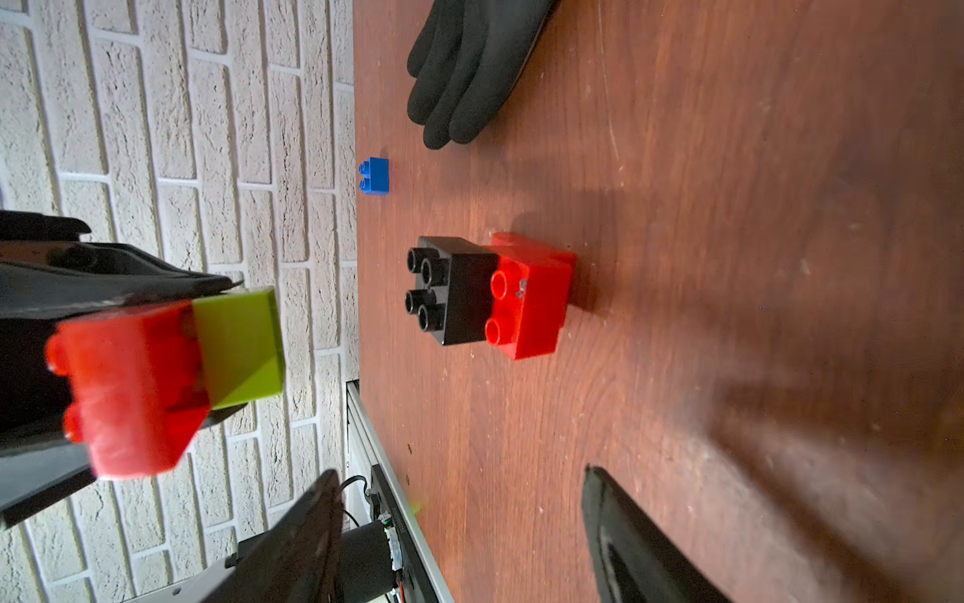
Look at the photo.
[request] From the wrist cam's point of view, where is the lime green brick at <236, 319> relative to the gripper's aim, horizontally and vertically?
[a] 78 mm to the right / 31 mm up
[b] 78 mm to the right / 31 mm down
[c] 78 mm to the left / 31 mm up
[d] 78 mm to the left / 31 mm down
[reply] c
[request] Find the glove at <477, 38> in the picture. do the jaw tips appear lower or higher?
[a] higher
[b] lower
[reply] b
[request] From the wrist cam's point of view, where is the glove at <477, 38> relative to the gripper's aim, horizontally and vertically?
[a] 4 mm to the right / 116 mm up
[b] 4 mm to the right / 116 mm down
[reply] a
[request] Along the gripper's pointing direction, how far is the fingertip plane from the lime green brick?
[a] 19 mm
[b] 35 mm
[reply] b
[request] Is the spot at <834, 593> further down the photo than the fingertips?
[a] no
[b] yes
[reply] b
